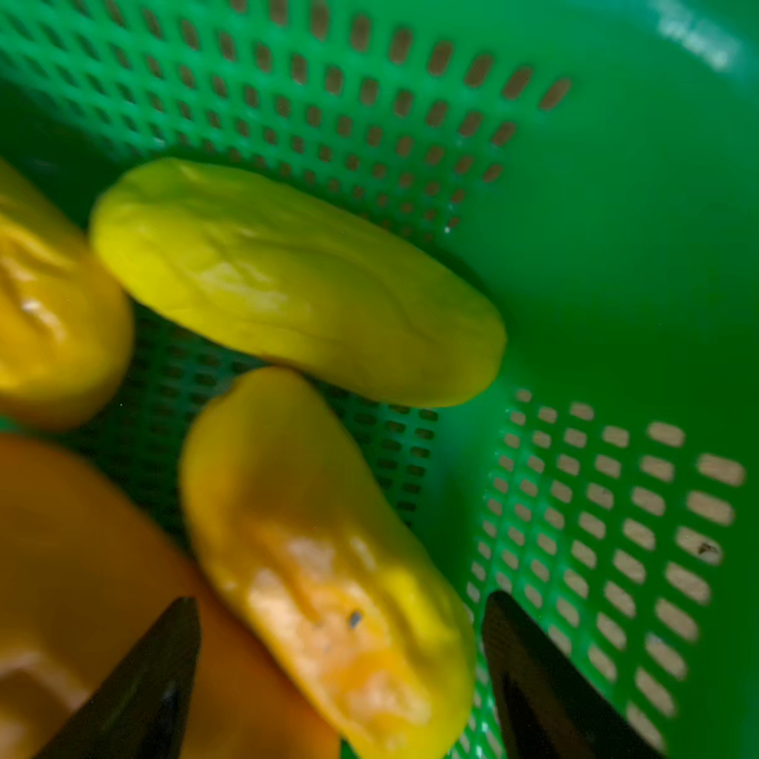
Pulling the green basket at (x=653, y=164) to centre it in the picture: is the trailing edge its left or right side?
Right.
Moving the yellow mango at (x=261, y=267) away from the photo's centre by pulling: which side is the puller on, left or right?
Left.
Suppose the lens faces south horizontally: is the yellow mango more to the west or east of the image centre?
East.
